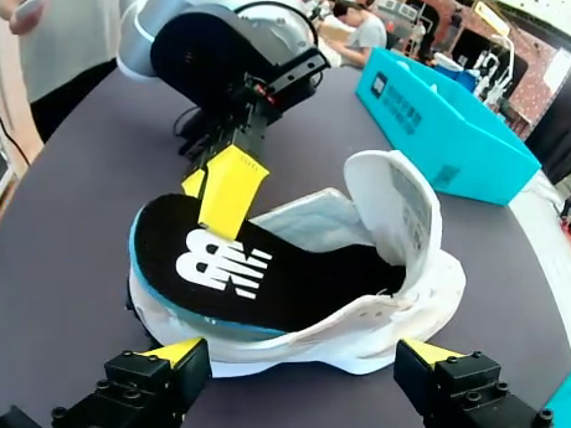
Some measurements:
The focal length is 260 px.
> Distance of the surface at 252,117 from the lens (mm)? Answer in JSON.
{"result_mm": 144}
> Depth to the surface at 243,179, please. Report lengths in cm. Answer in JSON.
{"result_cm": 12.6}
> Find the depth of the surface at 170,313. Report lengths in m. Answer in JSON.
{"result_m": 0.109}
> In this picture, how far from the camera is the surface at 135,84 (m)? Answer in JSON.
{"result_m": 0.464}
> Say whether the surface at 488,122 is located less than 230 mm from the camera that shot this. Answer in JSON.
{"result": false}
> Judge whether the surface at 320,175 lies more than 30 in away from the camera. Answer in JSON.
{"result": false}
